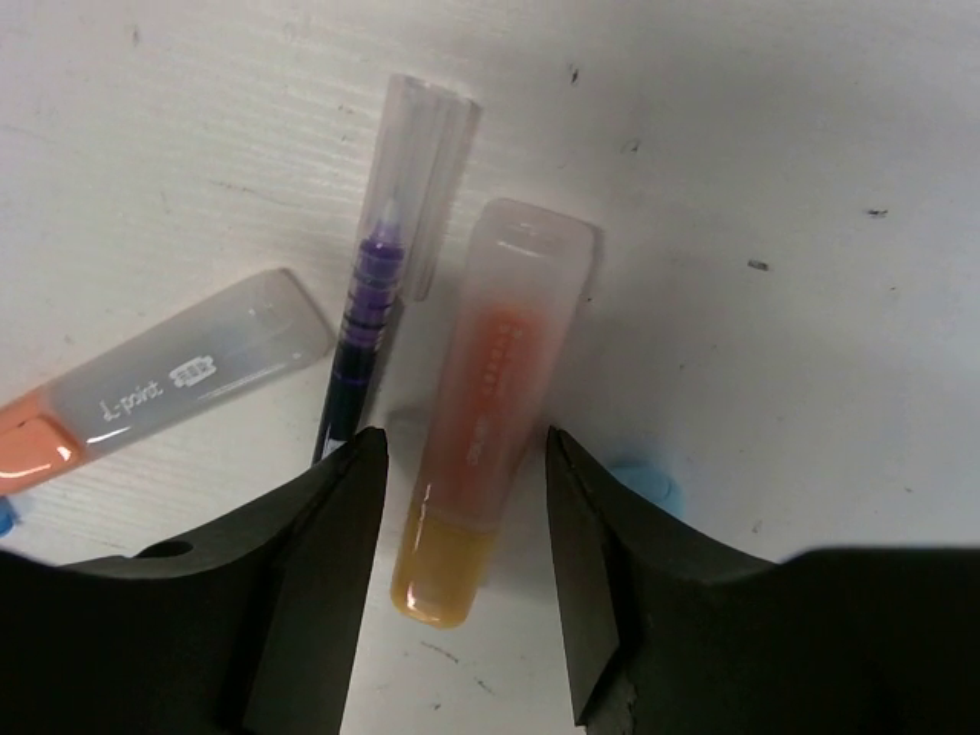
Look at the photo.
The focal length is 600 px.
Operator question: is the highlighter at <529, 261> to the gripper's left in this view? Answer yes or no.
no
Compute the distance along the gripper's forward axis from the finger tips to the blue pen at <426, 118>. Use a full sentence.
Looking down the gripper's axis, the fingertips are behind the blue pen at <426, 118> by 2.4 centimeters.
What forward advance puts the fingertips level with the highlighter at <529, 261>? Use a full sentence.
Along the gripper's pointing direction, the highlighter at <529, 261> lies ahead of the fingertips by 1.4 centimeters.
